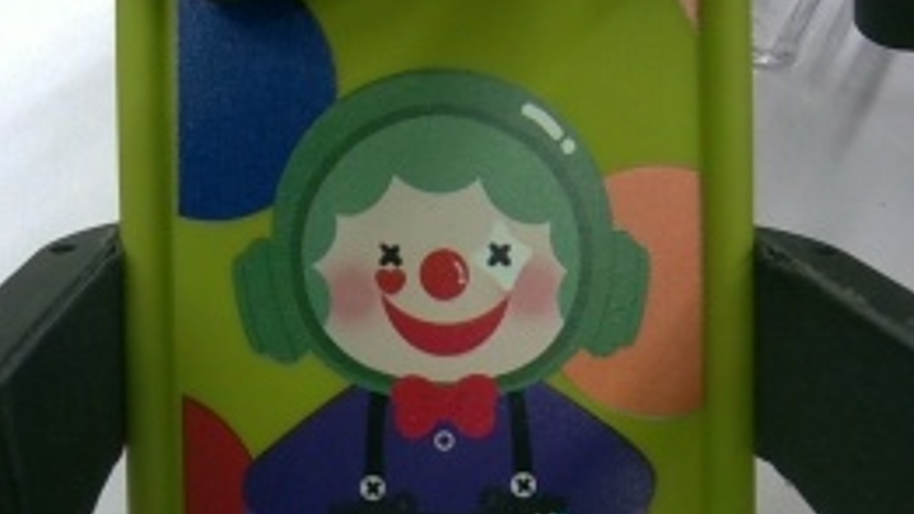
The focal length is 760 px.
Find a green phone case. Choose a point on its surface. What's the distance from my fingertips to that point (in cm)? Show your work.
Where the fingertips would meet: pixel (432, 264), depth ≈ 11.4 cm
Green phone case: pixel (435, 225), depth ≈ 8.7 cm
Forward = object depth - fingertip depth = 8.7 - 11.4 = -2.7 cm
Right of the fingertips ≈ -0.2 cm
Down from the fingertips ≈ -0.6 cm
Total distance = √(forward² + right² + down²) = √((-2.7)² + (-0.2)² + (-0.6)²) = 2.8 cm
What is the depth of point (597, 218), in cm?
8.7
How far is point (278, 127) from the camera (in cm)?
8.6
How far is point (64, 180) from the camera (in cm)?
21.6
